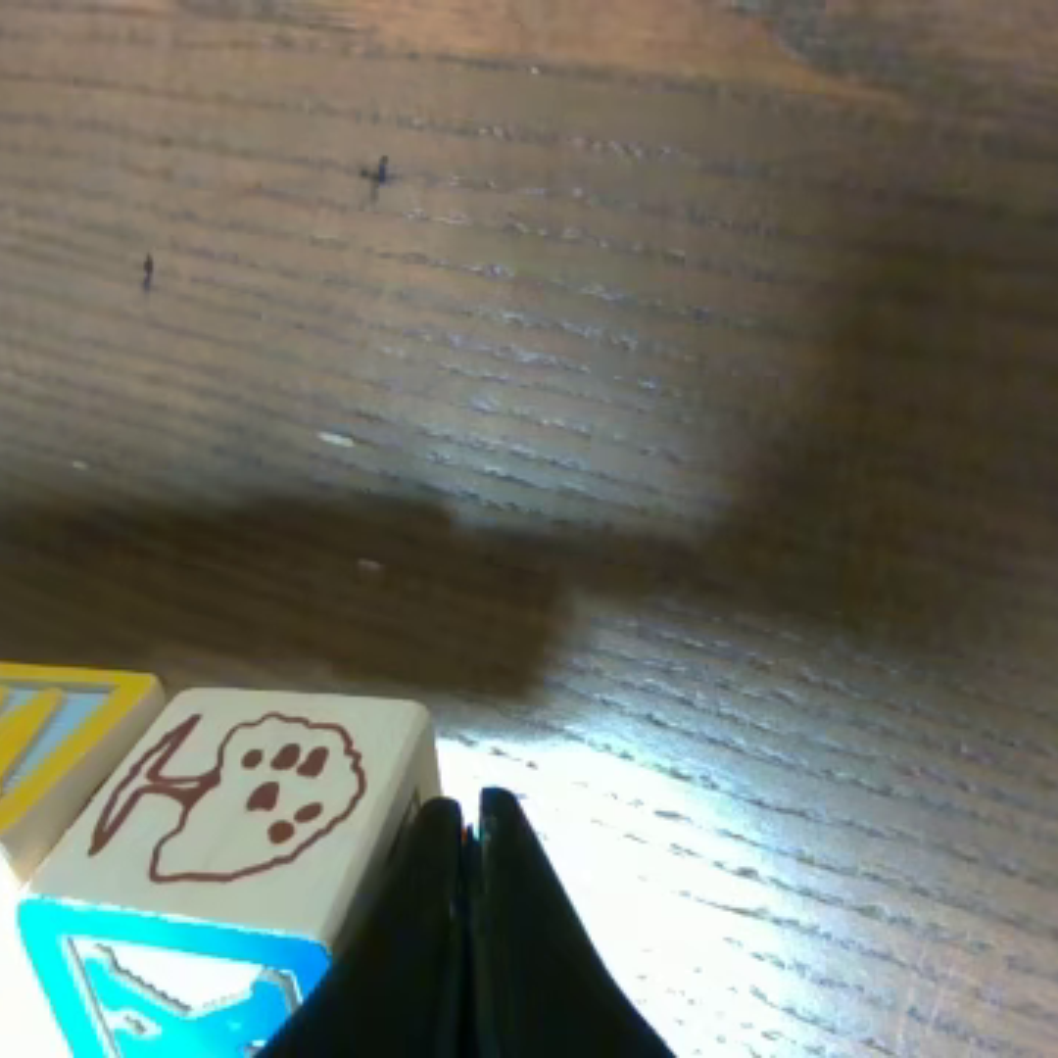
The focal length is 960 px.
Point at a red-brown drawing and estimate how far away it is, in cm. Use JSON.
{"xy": [283, 789], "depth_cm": 9.5}
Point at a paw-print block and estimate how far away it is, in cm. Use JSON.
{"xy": [204, 877], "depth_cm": 8.6}
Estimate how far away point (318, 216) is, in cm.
12.6
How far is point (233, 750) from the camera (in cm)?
10.0
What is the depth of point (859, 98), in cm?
10.3
